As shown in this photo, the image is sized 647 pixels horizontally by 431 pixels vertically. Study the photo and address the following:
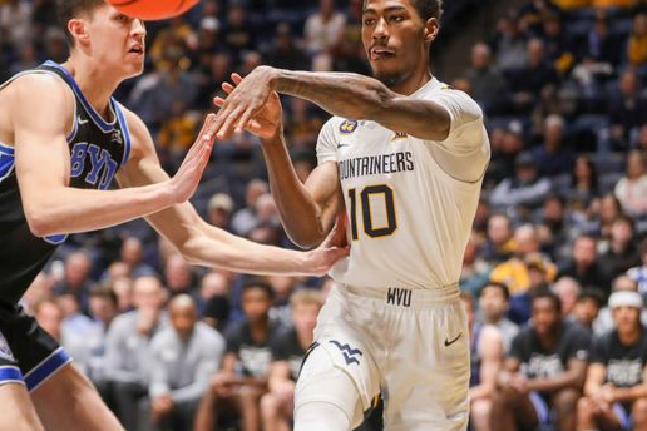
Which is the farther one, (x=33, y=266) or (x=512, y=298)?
(x=512, y=298)

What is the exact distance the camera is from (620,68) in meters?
13.7

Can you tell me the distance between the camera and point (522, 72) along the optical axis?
45.8ft

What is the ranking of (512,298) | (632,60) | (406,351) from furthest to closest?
(632,60)
(512,298)
(406,351)

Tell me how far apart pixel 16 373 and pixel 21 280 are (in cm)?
43

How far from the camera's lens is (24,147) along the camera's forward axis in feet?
15.8

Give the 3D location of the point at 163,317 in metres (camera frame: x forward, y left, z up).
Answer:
(10.91, 1.23, -0.78)

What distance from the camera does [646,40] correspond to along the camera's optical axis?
13.6 meters

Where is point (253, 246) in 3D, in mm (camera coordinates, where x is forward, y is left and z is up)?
(5493, 269, -119)

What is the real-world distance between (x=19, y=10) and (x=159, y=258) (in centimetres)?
637

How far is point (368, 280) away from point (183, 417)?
5.78m

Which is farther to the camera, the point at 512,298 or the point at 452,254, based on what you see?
the point at 512,298

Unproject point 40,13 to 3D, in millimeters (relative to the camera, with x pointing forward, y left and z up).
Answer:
(17774, 3556, 2546)

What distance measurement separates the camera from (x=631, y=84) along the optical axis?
12.9 metres

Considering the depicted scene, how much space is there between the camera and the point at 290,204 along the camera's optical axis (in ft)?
17.1

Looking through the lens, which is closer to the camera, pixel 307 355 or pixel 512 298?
pixel 307 355

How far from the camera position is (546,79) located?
13762 mm

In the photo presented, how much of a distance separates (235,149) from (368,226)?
978cm

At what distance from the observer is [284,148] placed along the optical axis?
5082mm

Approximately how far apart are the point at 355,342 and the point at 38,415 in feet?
4.02

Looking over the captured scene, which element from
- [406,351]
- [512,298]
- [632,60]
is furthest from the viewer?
[632,60]

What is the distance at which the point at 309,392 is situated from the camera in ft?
15.6

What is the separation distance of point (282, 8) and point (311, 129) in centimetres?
343
